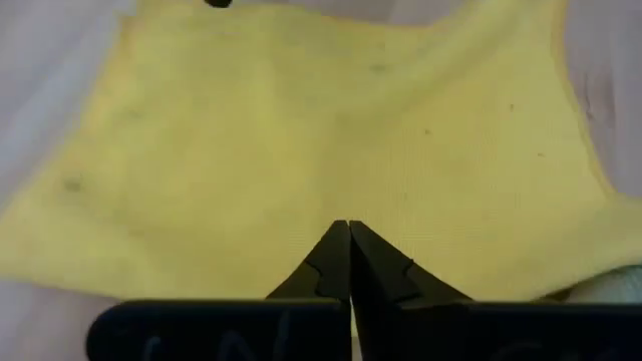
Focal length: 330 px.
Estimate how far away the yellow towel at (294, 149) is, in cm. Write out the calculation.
Physical span: about 30.5 cm
Edge pixels: (59, 149), (592, 149)
Span in pixels = 592 - 59 = 533 px
Depth = focal length * physical span / span in pixels = 330 * 30.5 / 533 = 18.9 cm
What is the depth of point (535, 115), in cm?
18.8
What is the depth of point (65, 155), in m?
0.187
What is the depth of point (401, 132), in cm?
18.5
